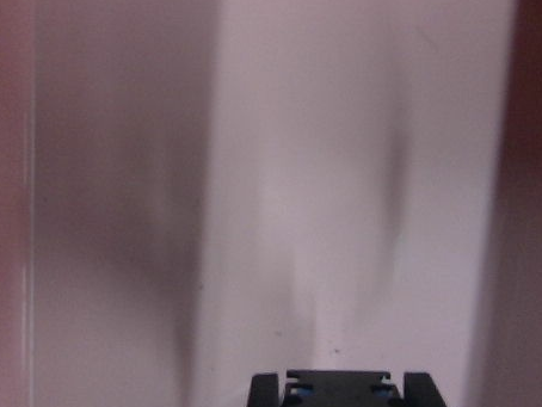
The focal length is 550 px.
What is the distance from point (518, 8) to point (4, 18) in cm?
16.7

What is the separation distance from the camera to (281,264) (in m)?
0.197

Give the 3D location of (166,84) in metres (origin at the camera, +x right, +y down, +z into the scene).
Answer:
(-0.035, -0.040, 0.188)

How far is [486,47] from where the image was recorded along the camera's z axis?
7.25 inches

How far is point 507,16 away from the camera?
182 millimetres

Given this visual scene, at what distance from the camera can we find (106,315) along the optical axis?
20.1cm

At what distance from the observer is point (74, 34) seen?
0.186 m

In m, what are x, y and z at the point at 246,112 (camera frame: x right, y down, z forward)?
(-0.008, -0.031, 0.189)

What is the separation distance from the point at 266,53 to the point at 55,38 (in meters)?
0.070

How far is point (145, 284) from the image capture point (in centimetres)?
19.9

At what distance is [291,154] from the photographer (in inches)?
7.53

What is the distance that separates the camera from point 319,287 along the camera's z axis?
0.198 meters

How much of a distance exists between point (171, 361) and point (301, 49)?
12.0cm

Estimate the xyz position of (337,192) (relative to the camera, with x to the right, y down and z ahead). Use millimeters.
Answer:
(23, -4, 193)

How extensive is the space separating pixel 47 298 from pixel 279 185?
9.2cm

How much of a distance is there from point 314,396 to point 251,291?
0.061 m

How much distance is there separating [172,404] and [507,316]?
128 millimetres

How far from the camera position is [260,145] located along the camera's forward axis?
19.1 centimetres
